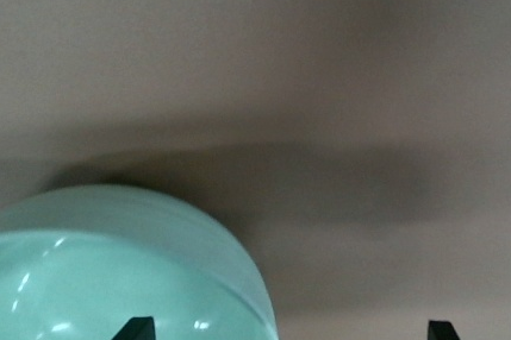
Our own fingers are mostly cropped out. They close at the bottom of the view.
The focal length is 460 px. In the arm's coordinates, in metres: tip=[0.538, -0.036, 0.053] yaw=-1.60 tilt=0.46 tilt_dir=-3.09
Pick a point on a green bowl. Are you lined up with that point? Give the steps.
Green bowl: pixel (41, 285)
Spot straight below the gripper: (295, 225)
Offset right in the image ≈ -0.114 m
Offset up in the image ≈ -0.016 m
Image right, in the arm's axes = (cos(yaw), sin(yaw)) = (cos(-1.60), sin(-1.60)) = (-0.029, -1.000)
Image up, in the arm's axes = (-sin(yaw), cos(yaw)) = (1.000, -0.029)
Move = offset right · image right + offset up · image up = -0.114 · (-0.029, -1.000) + (-0.016) · (1.000, -0.029) = (-0.013, 0.114) m
New position = tip + move = (0.538, -0.036) + (-0.013, 0.114) = (0.525, 0.078) m
Length of the move = √((-0.013)² + 0.114²) = 0.115 m
Lined up (within 0.02 m)? 0.115 ≥ 0.02, so no
